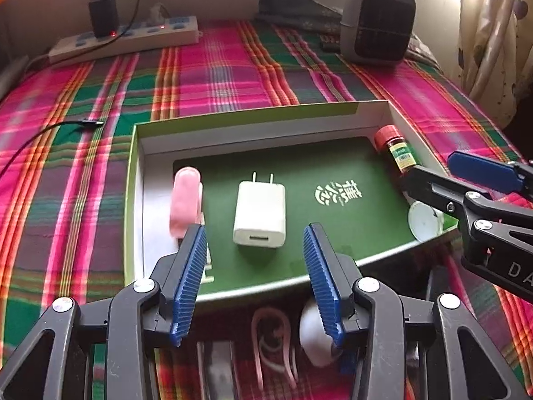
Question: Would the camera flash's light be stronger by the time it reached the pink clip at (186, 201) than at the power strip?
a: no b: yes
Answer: b

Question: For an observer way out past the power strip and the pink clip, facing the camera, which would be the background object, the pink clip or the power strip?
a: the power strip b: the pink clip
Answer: b

